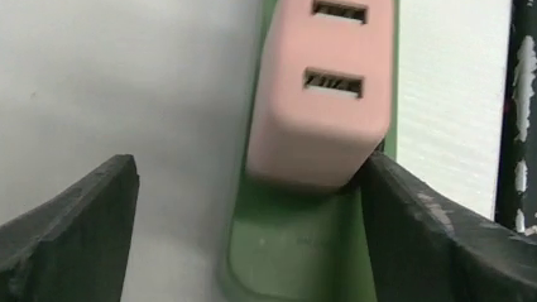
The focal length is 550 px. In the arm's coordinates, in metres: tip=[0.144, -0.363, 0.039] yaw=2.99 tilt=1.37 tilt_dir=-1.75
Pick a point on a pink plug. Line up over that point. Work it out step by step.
Pink plug: at (322, 80)
Spot straight below the gripper: (248, 164)
Offset right in the picture ≈ 0.013 m
Offset up in the picture ≈ 0.004 m
Picture right, in the arm's axes = (cos(yaw), sin(yaw)) = (cos(2.99), sin(2.99)) = (-0.989, 0.151)
Picture up, in the arm's axes = (-sin(yaw), cos(yaw)) = (-0.151, -0.989)
Move = offset right · picture right + offset up · picture up = 0.013 · (-0.989, 0.151) + 0.004 · (-0.151, -0.989) = (-0.013, -0.002) m
Target = tip + move = (0.144, -0.363) + (-0.013, -0.002) = (0.131, -0.365) m
Length of the move = √((-0.013)² + (-0.002)²) = 0.013 m
Lined up to begin with (within 0.02 m)? 0.013 < 0.02, so yes
